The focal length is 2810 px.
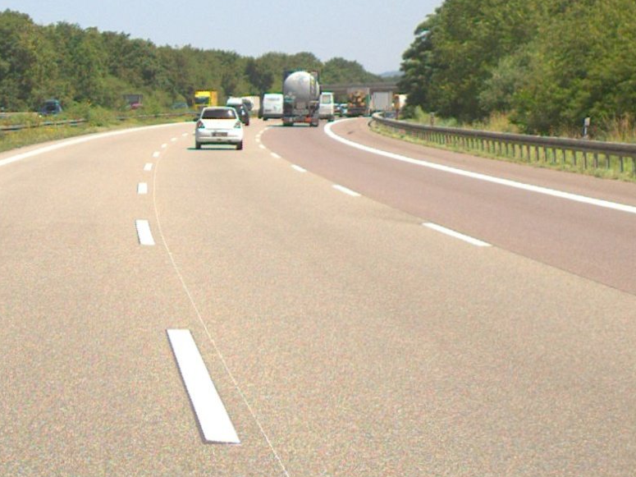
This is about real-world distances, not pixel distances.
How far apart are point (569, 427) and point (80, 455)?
108 inches

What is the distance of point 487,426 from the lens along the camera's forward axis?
13965 mm

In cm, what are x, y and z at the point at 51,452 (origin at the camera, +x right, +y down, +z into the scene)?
(-119, 94, 1250)

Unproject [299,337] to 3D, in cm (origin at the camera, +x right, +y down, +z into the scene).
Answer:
(-12, 66, 1917)

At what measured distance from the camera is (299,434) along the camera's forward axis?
43.9 ft

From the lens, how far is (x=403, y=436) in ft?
44.0

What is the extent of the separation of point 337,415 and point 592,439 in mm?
1378

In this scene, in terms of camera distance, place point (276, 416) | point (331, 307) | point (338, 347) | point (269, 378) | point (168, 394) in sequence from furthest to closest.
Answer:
point (331, 307)
point (338, 347)
point (269, 378)
point (168, 394)
point (276, 416)

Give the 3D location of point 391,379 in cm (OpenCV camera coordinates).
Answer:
(42, 80, 1624)

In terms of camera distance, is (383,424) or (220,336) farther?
(220,336)

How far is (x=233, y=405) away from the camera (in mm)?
14586

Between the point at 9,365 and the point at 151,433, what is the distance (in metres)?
3.56

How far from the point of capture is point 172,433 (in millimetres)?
13260

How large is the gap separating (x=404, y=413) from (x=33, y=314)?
6.75 metres

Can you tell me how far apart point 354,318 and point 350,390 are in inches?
197

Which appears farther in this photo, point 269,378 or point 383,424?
point 269,378

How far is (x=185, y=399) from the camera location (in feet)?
49.1

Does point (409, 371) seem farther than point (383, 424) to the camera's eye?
Yes

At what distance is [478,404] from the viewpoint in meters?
14.9

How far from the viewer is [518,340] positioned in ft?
62.6

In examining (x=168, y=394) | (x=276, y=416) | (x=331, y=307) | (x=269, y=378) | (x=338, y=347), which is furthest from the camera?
(x=331, y=307)

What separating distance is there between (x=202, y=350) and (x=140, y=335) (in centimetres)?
128

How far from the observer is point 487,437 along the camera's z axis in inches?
529
